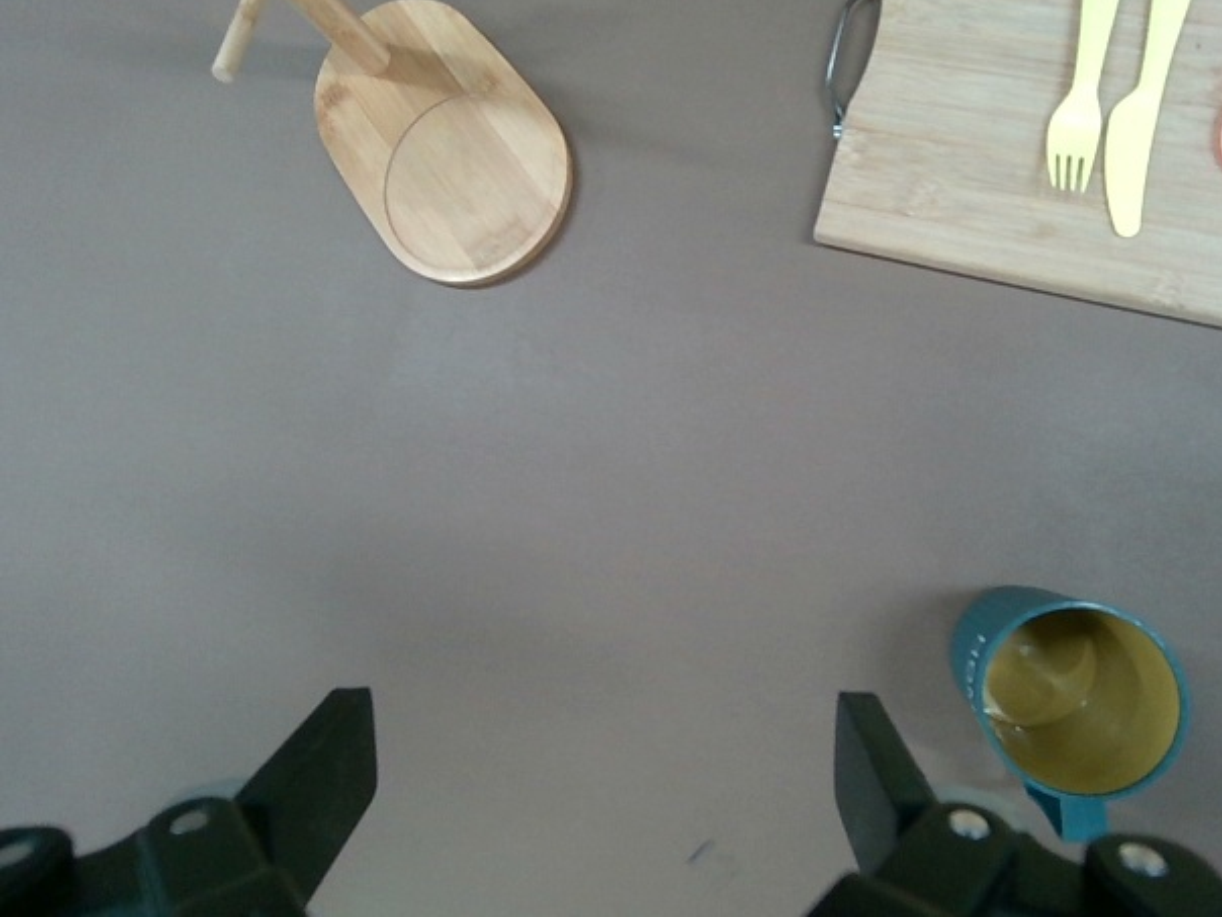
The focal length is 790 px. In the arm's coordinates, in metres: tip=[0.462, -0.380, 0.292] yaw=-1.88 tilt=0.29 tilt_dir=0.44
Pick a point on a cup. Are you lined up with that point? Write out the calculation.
Cup: at (1071, 705)
Going straight down, the gripper lands at: (741, 607)
Offset right in the image ≈ 0.174 m
Offset up in the image ≈ -0.052 m
Image right, in the arm's axes = (cos(yaw), sin(yaw)) = (cos(-1.88), sin(-1.88)) = (-0.304, -0.953)
Image up, in the arm's axes = (-sin(yaw), cos(yaw)) = (0.953, -0.304)
Move = offset right × image right + offset up × image up = 0.174 × (-0.304, -0.953) + (-0.052) × (0.953, -0.304) = (-0.102, -0.150) m
Target = tip + move = (0.462, -0.380) + (-0.102, -0.150) = (0.360, -0.530) m
Length of the move = √((-0.102)² + (-0.150)²) = 0.181 m
Lined up (within 0.02 m)? 0.181 ≥ 0.02, so no
